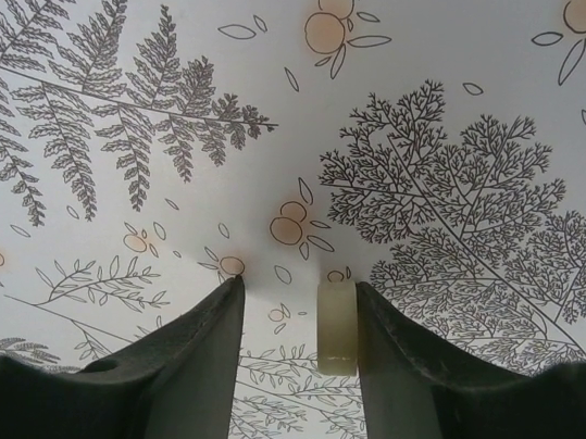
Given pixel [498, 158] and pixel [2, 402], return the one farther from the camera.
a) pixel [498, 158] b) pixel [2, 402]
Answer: a
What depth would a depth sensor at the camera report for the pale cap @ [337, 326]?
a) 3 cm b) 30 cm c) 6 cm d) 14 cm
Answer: d
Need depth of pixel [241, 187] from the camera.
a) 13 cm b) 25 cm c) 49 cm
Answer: a
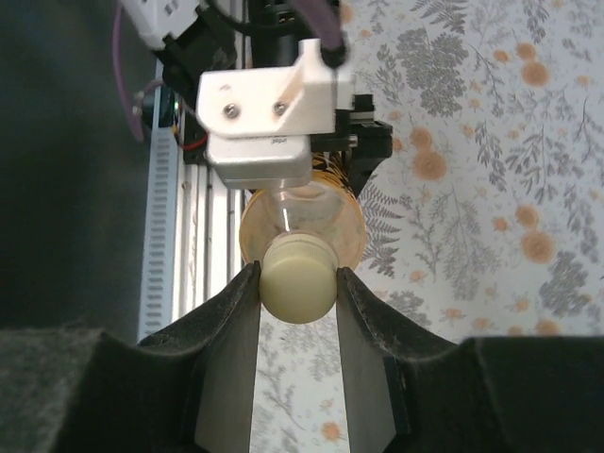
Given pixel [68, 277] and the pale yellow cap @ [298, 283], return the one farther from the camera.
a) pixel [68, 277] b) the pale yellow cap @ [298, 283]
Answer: a
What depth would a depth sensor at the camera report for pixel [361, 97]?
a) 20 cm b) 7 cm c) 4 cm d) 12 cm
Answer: a
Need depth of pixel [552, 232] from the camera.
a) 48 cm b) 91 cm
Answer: a
